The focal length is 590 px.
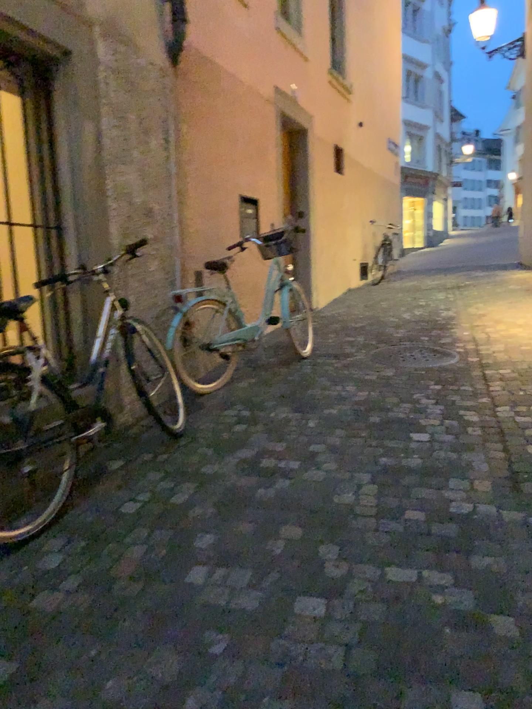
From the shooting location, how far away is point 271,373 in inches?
173

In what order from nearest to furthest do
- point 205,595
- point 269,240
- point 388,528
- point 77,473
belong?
point 205,595, point 388,528, point 77,473, point 269,240

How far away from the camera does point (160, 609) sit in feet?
6.12

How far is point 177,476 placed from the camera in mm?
2799

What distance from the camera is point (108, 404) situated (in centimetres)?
333

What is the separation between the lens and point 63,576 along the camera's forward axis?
2078mm

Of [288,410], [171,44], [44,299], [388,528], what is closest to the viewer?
[388,528]

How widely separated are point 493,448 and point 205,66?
3442 millimetres

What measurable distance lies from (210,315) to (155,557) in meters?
2.20

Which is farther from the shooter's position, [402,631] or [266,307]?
[266,307]

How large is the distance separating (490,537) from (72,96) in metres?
2.83

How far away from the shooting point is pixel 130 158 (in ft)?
11.5

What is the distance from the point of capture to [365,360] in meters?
4.60

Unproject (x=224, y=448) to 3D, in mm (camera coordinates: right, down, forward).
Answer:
(-209, 529, 3047)

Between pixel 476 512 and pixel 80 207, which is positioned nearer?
pixel 476 512

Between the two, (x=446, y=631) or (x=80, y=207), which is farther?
(x=80, y=207)

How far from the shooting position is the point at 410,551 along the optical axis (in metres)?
2.08

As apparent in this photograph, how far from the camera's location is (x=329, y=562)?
2049mm

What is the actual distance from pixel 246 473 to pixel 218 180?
283 centimetres

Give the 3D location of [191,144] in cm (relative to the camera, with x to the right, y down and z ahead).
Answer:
(-54, -149, 431)

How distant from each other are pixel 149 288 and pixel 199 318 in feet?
1.61

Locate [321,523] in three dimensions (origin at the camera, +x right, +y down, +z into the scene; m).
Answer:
(0.22, 0.69, 2.30)

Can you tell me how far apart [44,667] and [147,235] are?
8.53 ft
